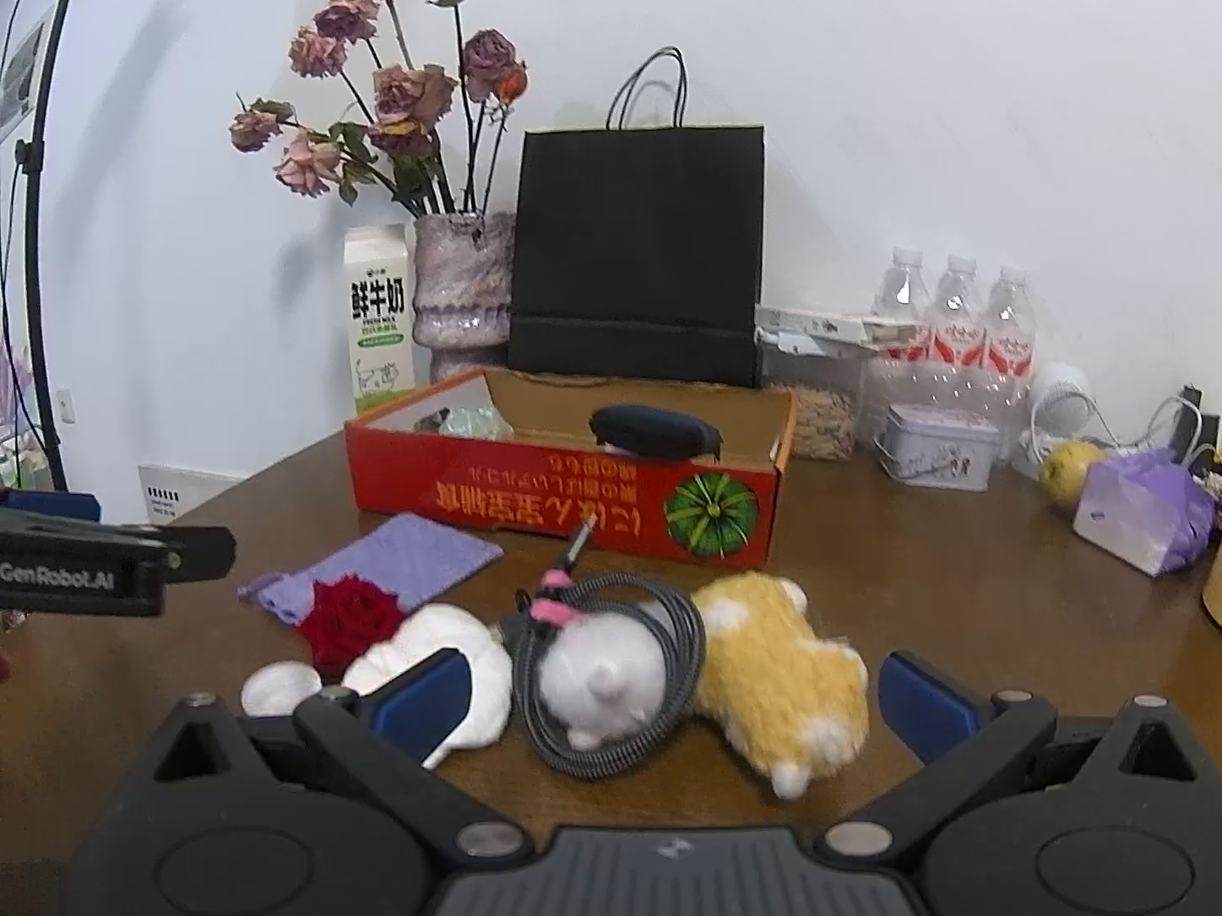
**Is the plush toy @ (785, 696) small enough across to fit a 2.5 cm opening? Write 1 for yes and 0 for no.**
0

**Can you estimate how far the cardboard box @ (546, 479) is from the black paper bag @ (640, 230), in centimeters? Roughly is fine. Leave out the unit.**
30

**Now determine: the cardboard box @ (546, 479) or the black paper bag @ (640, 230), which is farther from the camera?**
black paper bag

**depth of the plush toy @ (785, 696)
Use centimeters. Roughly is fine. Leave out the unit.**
22

